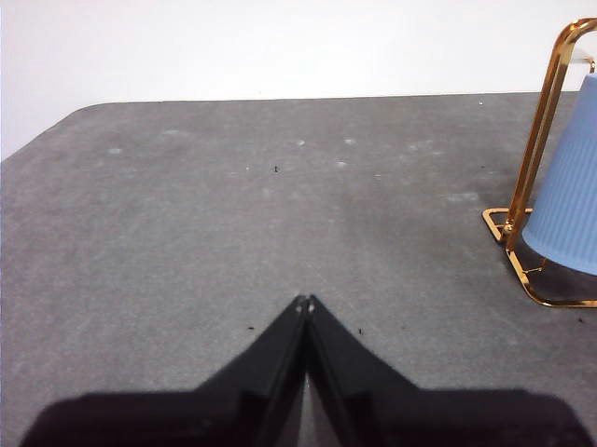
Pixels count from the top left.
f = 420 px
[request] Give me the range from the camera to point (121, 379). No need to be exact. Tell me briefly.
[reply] The range from the camera to point (121, 379) is 0.25 meters.
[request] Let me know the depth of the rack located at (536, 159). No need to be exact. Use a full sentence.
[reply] Judging by eye, the rack located at (536, 159) is 0.31 meters from the camera.
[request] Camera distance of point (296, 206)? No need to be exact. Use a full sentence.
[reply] Seen from the camera, point (296, 206) lies at a depth of 0.42 meters.
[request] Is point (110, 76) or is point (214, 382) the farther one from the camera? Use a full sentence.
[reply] Of point (110, 76) and point (214, 382), the camera is farther from point (110, 76).
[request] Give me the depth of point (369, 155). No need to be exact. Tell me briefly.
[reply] The camera is separated from point (369, 155) by 0.51 meters.
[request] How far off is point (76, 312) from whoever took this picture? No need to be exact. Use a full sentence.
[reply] From where the picture was taken, point (76, 312) is about 0.30 meters away.
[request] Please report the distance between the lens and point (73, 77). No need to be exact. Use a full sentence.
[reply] From where the picture was taken, point (73, 77) is about 0.70 meters away.
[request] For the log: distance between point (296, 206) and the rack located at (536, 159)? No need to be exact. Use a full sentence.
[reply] The distance separating point (296, 206) and the rack located at (536, 159) is roughly 0.21 meters.
